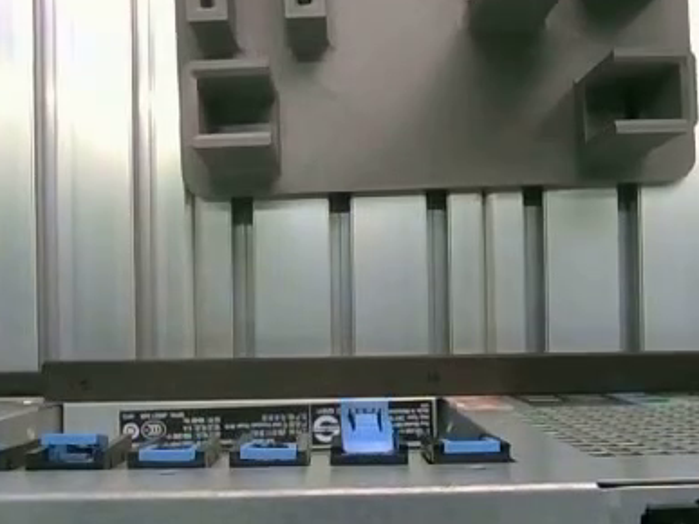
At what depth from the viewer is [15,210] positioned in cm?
28.7

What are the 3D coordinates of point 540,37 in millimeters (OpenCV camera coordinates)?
(78, -90, 296)

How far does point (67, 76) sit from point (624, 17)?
0.227 metres

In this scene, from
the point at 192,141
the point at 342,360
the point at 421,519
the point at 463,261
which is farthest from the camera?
the point at 463,261

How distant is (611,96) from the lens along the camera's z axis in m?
0.280

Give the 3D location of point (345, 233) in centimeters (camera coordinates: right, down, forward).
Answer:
(-0.1, -1.1, 29.3)

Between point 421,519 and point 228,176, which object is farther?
point 228,176

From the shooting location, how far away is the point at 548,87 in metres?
0.294

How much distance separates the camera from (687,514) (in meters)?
0.118

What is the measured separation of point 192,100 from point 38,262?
96 mm

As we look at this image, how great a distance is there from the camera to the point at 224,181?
28.8 cm

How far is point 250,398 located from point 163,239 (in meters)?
0.074

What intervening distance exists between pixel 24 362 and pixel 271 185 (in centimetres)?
12.1

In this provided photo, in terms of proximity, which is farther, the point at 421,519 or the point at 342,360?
the point at 342,360

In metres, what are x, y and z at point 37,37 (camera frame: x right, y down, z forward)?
(-0.126, -0.090, 0.295)

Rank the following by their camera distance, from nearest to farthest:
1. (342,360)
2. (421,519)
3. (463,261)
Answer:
(421,519), (342,360), (463,261)

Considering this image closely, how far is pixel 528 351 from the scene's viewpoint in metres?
0.289

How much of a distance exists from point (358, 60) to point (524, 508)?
0.709ft

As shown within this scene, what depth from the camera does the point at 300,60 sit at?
0.293 meters

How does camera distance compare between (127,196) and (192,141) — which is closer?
(192,141)

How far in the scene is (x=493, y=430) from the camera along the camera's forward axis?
0.182 metres

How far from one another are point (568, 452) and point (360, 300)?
0.147 metres

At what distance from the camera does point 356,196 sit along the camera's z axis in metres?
0.293
